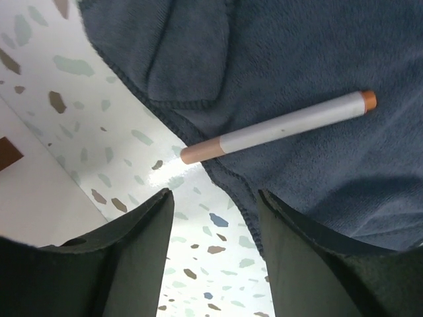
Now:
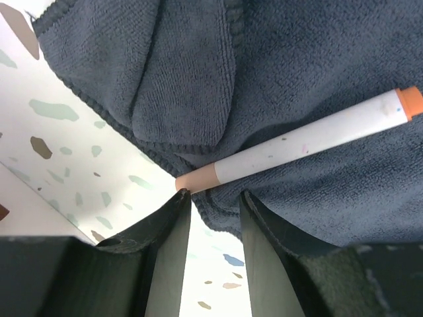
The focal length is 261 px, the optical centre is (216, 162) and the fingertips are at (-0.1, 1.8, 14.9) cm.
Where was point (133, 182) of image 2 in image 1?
[135, 137]
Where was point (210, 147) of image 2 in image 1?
[210, 102]
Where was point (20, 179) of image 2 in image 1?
[33, 134]
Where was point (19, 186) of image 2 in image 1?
[32, 139]
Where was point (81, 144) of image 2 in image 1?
[93, 99]
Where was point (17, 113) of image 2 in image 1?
[41, 69]
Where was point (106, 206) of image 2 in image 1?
[108, 162]
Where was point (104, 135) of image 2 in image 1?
[114, 89]
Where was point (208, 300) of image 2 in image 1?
[194, 268]
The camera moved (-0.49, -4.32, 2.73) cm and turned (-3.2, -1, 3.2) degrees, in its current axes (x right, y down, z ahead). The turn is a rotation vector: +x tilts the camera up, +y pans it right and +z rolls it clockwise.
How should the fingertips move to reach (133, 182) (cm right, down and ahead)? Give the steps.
In image 1: (135, 137)
Lens distortion: small
Without the rotation = (135, 137) rotated by (3.2, 1, -3.2) degrees = (138, 127)
Disparity in y = 127 - 182 = -55 px
Pixels from centre = 127 - 162 = -35 px
Depth = (focal length · move down - pixels from centre · move ahead) / disparity = (261 · (-4.32) - (-35) · 2.73) / (-55) = (-1127.52 - (-95.55)) / (-55) = -1031.97 / (-55) = 18.8 cm
Right of the camera = (x - centre x) · depth / focal length = (133 - 216) · 18.8 / 261 = -6.0 cm
Down from the camera = (y - centre y) · depth / focal length = (182 - 162) · 18.8 / 261 = 1.4 cm
From the fingertips = (right, down, depth) - fingertips = (-6.0, 1.4, 18.8) - (-0.1, 1.8, 14.9) = (-5.9, -0.4, 3.9) cm
Between the fingers? no
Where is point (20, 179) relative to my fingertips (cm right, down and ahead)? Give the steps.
In image 1: (33, 134)
Lens distortion: small
Without the rotation = (33, 134) rotated by (3.2, 1, -3.2) degrees = (37, 130)
Disparity in y = 130 - 179 = -49 px
Pixels from centre = 130 - 162 = -32 px
Depth = (focal length · move down - pixels from centre · move ahead) / disparity = (261 · (-4.32) - (-32) · 2.73) / (-49) = (-1127.52 - (-87.36)) / (-49) = -1040.16 / (-49) = 21.2 cm
Right of the camera ≈ -16.2 cm
Down from the camera ≈ 1.4 cm
From the fingertips = (right, down, depth) - fingertips = (-16.2, 1.4, 21.2) - (-0.1, 1.8, 14.9) = (-16.1, -0.4, 6.3) cm
Between the fingers? no
